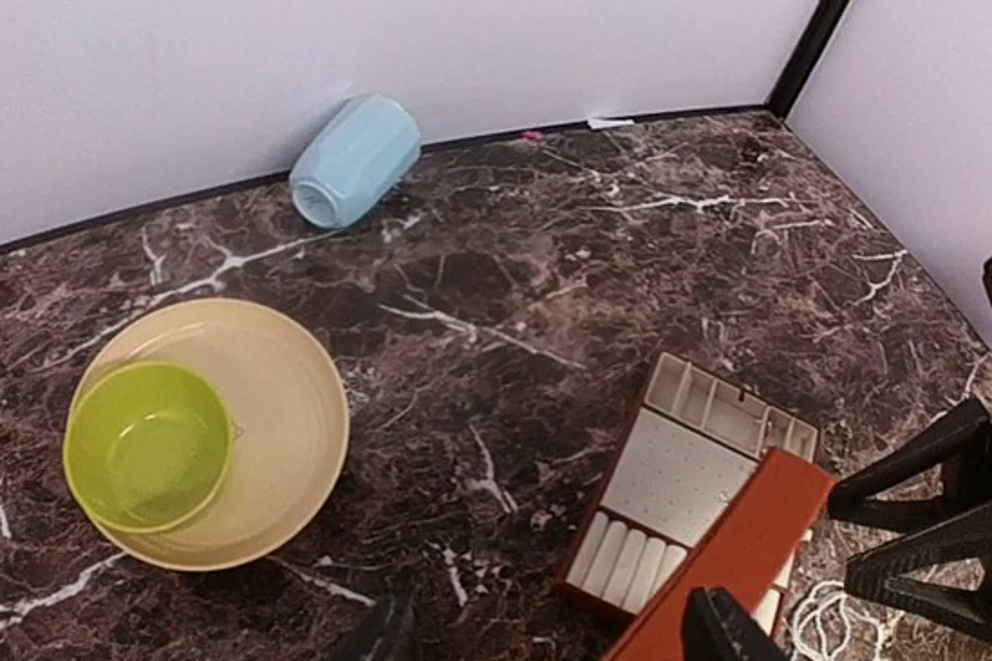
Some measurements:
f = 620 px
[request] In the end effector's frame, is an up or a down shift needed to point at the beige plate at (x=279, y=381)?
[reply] down
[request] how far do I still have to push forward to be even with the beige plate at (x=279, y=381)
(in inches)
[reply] 11.1
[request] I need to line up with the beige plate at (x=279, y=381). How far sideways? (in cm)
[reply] left by 18.6
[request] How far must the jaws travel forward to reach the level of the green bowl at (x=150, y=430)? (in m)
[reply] 0.215
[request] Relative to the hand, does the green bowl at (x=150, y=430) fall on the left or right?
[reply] left
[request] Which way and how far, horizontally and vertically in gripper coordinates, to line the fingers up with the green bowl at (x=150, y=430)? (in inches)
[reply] left by 10.2, then down by 5.3
